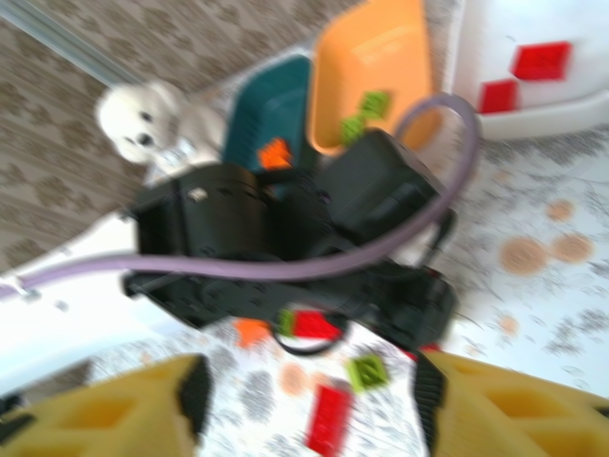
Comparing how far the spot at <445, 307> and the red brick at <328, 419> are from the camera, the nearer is the spot at <445, 307>.
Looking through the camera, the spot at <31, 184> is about 73.9 cm away.
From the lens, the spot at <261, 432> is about 45.3 cm away.
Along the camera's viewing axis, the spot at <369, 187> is 19.1 cm out.
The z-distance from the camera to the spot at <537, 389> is 6.9 cm.
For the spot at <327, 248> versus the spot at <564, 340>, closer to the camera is the spot at <327, 248>.
